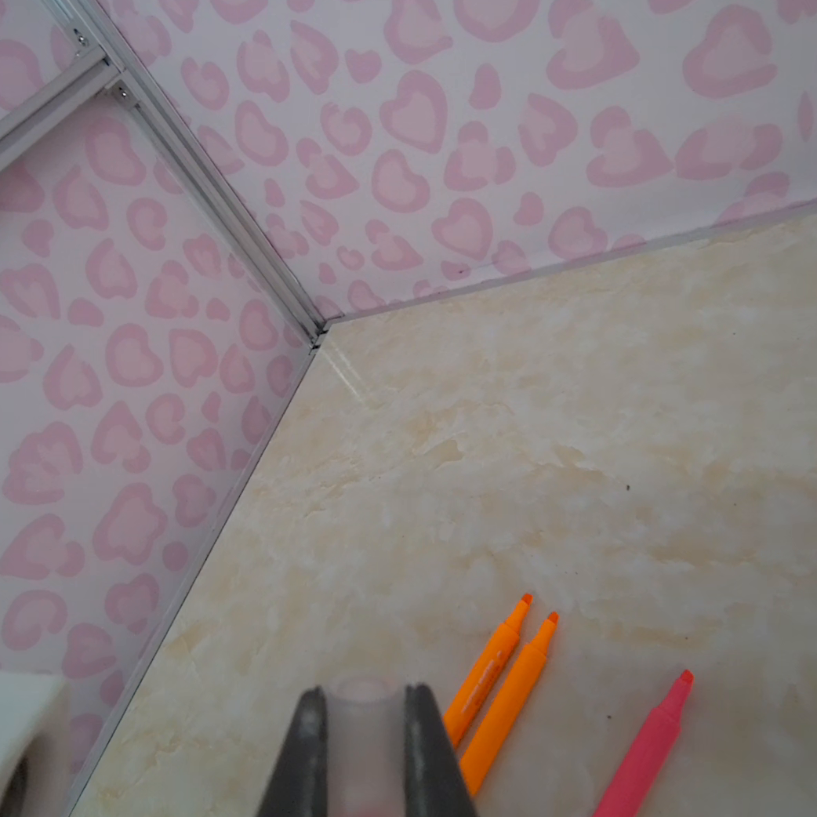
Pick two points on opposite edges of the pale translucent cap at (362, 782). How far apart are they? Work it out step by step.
Real span ≈ 1.0 cm
Opposite edges: (327, 782), (404, 782)
Apparent span = 404 − 327 = 77 px
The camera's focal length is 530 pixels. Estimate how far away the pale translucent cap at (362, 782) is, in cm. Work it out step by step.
Distance = focal length × real span ÷ apparent span = 530 × 1.0 ÷ 77 = 6.9 cm
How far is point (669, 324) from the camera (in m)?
0.441
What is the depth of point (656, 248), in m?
0.517
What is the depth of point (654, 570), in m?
0.332
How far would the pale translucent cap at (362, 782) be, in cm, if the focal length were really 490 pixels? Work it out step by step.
Distance = focal length × real span ÷ apparent span = 490 × 1.0 ÷ 77 = 6.4 cm
